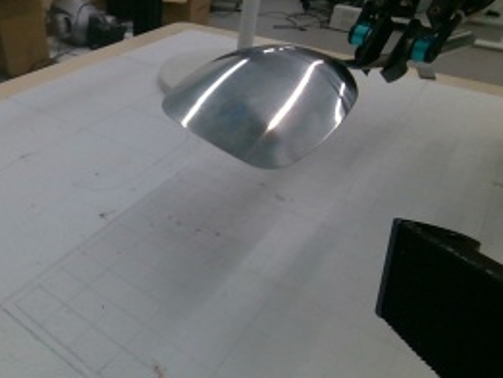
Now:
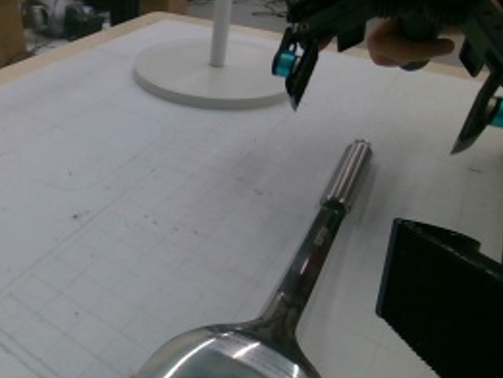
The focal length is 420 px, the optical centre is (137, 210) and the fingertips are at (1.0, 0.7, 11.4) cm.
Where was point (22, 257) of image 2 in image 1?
[50, 251]
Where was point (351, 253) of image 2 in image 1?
[373, 260]
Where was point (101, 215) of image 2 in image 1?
[126, 214]
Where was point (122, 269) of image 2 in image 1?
[147, 266]
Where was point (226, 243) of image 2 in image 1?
[248, 246]
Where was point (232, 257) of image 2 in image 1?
[253, 259]
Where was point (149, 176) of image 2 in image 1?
[173, 179]
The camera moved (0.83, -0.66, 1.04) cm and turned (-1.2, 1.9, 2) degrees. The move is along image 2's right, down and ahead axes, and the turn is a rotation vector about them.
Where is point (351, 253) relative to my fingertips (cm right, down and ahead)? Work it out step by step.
Match in image 1: (373, 260)
Lens distortion: small
Corrected for the turn = (373, 260) rotated by (1.2, -1.9, -2) degrees = (356, 242)
Disparity in y = 242 - 253 = -11 px
Pixels from centre = 242 - 210 = 32 px
Depth = (focal length · move down - pixels from centre · move ahead) / disparity = (420 · (-0.66) - 32 · 1.04) / (-11) = (-277.2 - 33.28) / (-11) = -310.48 / (-11) = 28.2 cm
Right of the camera = (x - centre x) · depth / focal length = (351 - 137) · 28.2 / 420 = 14.4 cm
Down from the camera = (y - centre y) · depth / focal length = (253 - 210) · 28.2 / 420 = 2.9 cm
Offset = (right, down, depth) - fingertips = (14.4, 2.9, 28.2) - (1.0, 0.7, 11.4) = (13.4, 2.2, 16.8) cm
Between the fingers? no
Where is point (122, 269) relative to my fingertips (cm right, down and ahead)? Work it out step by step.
Match in image 1: (147, 266)
Lens distortion: small
Corrected for the turn = (147, 266) rotated by (1.2, -1.9, -2) degrees = (135, 257)
Disparity in x = 135 - 122 = 13 px
Pixels from centre = 135 - 137 = -2 px
Depth = (focal length · move right - pixels from centre · move ahead) / disparity = (420 · 0.83 - (-2) · 1.04) / 13 = (348.6 - (-2.08)) / 13 = 350.68 / 13 = 27.0 cm
Right of the camera = (x - centre x) · depth / focal length = (122 - 137) · 27.0 / 420 = -1.0 cm
Down from the camera = (y - centre y) · depth / focal length = (269 - 210) · 27.0 / 420 = 3.8 cm
Offset = (right, down, depth) - fingertips = (-1.0, 3.8, 27.0) - (1.0, 0.7, 11.4) = (-2.0, 3.1, 15.6) cm
Between the fingers? no
